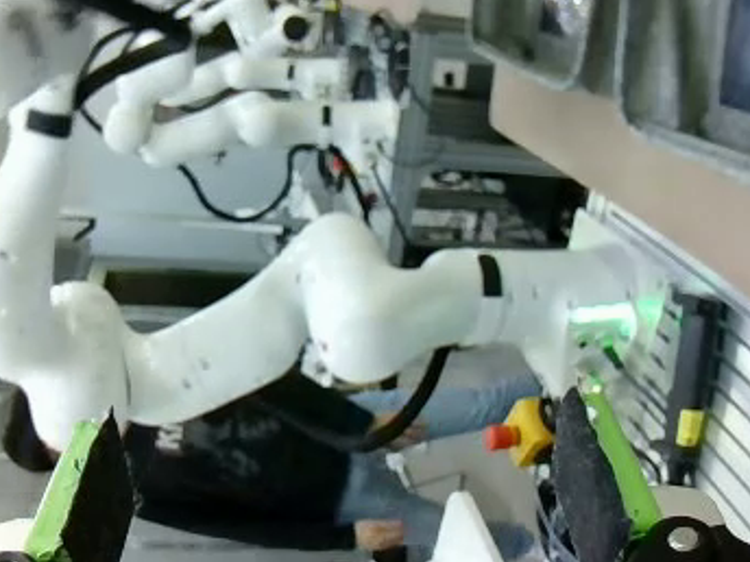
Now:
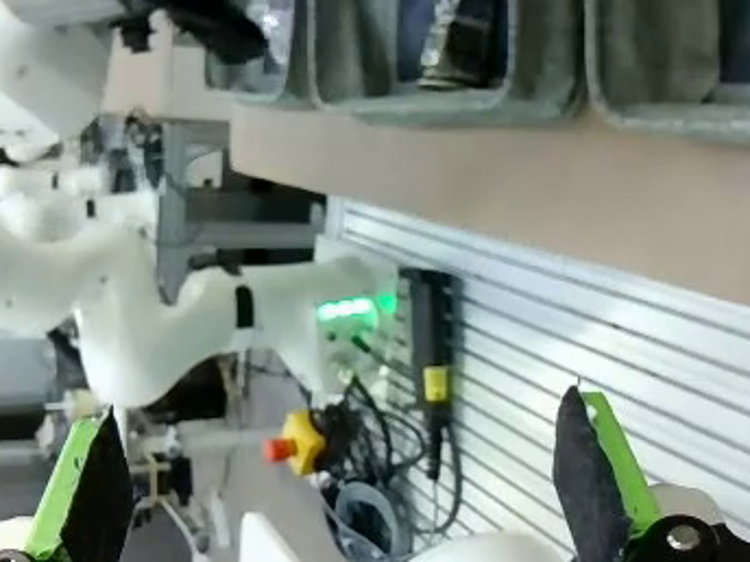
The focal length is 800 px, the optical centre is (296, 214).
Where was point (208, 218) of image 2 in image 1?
[451, 136]
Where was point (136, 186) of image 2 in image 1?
[376, 91]
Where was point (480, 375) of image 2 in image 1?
[740, 432]
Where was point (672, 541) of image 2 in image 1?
on the gripper
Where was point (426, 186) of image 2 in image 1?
[734, 242]
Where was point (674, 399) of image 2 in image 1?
out of view
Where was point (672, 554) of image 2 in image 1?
on the gripper
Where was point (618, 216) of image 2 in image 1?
out of view
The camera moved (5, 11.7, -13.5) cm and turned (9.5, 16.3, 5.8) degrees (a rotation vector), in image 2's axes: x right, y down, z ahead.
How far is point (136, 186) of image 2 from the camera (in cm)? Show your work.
Match in image 1: (376, 91)
Lens distortion: small
With the camera's turn undone = (376, 91) rotated by (-9.5, -16.3, -5.8) degrees = (141, 229)
Parallax in y = 229 − 186 = 43 px
Pixels from centre = 229 − 214 = 15 px
Depth = (focal length × move down − pixels from centre × move ahead) ÷ parallax = (800 × 11.7 − 15 × (-13.5)) ÷ 43 = (9360 − (-202.5)) ÷ 43 = 9562.5 ÷ 43 = 222.4 cm
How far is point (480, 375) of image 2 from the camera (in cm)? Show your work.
Match in image 1: (740, 432)
Lens distortion: too large to triangulate
Depth by eye ≈ 88.8 cm
